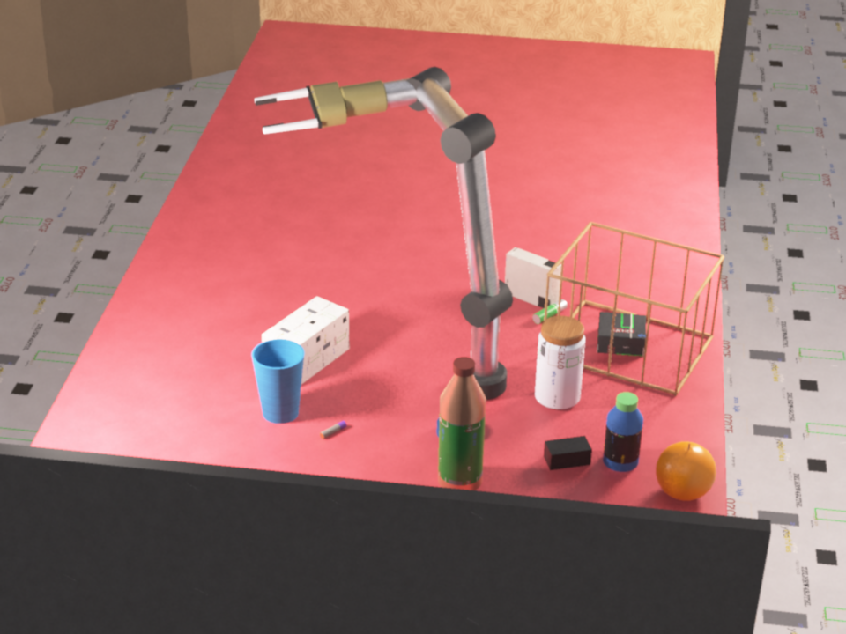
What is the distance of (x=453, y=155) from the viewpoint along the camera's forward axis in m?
2.27

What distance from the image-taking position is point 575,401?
2444 millimetres

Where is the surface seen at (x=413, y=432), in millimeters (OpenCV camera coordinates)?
(-14, 171, 2393)

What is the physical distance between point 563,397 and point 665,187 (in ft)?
2.43

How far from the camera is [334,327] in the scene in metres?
2.51

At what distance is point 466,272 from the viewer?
276.7 cm

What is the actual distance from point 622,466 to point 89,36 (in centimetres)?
283.1

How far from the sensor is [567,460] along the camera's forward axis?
7.617ft

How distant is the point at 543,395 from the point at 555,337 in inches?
4.31

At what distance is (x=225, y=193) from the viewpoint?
117.50 inches

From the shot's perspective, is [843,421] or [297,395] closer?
[297,395]

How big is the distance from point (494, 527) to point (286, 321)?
0.74 metres

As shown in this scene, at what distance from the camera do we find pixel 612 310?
2.67 m

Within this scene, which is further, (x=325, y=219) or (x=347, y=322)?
(x=325, y=219)

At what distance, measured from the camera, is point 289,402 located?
93.89 inches

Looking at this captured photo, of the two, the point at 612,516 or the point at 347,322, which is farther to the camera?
the point at 347,322

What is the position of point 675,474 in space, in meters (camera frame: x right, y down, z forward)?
(0.348, 0.217, 2.230)
